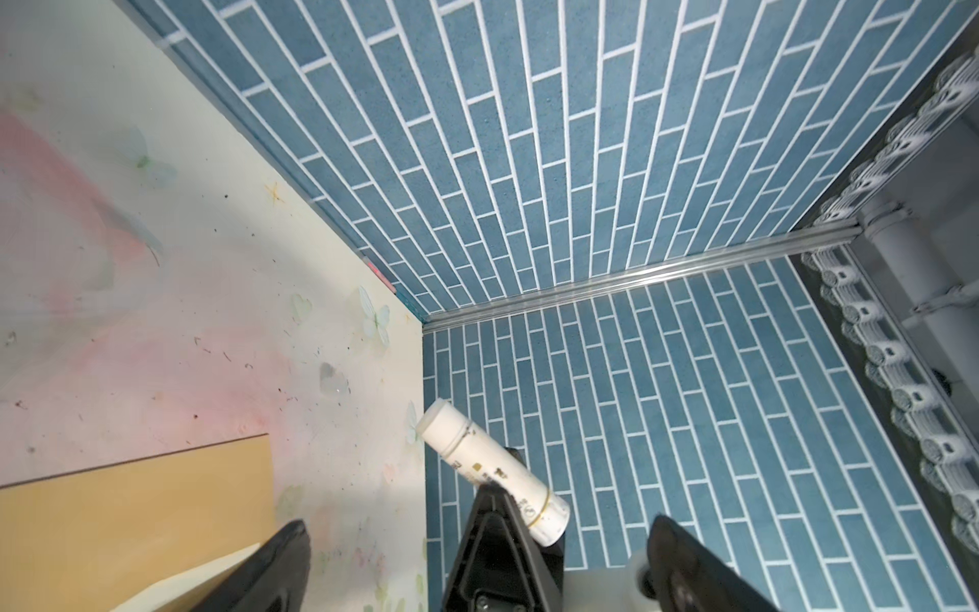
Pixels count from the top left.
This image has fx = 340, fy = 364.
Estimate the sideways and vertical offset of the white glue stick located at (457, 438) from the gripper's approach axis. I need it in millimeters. Left by 9 mm, down by 41 mm.
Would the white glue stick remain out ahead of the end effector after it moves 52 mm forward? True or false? True.
